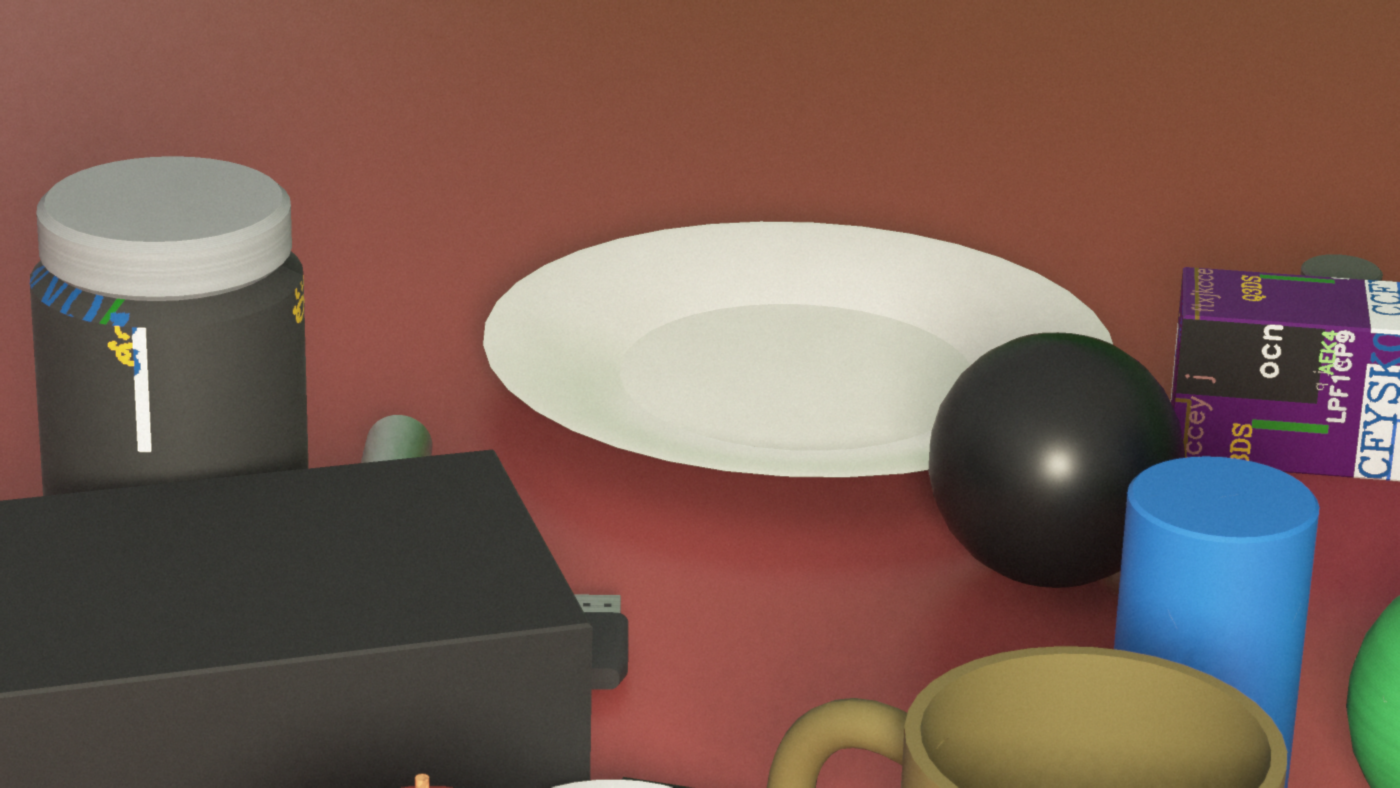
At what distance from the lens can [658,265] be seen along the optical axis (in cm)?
103.7

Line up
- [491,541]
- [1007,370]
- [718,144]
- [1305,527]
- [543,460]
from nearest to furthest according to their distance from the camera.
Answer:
[1305,527]
[491,541]
[1007,370]
[543,460]
[718,144]

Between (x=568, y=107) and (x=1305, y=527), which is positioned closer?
(x=1305, y=527)

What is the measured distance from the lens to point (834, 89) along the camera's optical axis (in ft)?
4.021

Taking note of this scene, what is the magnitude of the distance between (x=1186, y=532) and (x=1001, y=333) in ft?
0.954

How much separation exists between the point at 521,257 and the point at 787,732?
415 mm

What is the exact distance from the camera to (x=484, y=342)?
0.972 metres

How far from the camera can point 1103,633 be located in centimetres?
85.3

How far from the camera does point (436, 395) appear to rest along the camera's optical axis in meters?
0.974

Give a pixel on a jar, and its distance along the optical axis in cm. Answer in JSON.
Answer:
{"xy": [167, 326], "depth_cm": 79.1}

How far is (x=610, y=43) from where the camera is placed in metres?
1.267

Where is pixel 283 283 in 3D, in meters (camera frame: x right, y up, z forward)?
(-0.101, 0.027, 0.811)

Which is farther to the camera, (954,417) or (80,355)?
(954,417)

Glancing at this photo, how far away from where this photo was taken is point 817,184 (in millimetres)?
1137

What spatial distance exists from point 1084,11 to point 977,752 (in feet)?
2.267

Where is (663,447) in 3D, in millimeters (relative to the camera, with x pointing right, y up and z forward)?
(-10, -15, 914)

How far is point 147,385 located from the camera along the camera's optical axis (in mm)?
797

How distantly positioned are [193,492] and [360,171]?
36.2cm
